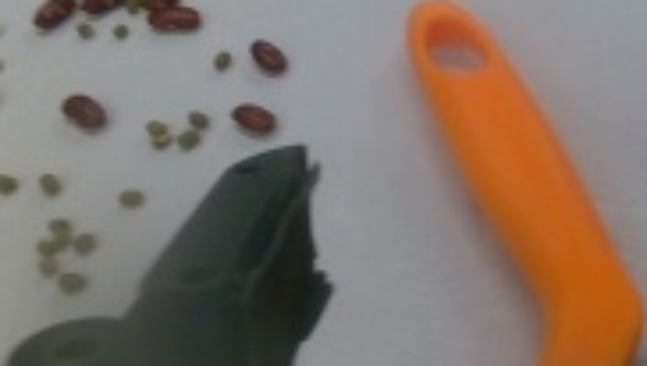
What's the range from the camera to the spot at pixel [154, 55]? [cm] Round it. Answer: Somewhere near 24 centimetres.
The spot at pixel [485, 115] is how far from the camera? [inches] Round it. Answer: Estimated at 7 inches.
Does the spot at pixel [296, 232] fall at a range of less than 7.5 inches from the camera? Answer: yes
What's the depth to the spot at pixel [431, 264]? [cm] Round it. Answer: About 17 centimetres.
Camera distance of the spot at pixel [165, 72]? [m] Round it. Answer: Maybe 0.23 metres.
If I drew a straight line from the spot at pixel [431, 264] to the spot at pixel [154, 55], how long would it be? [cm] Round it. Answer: About 11 centimetres.
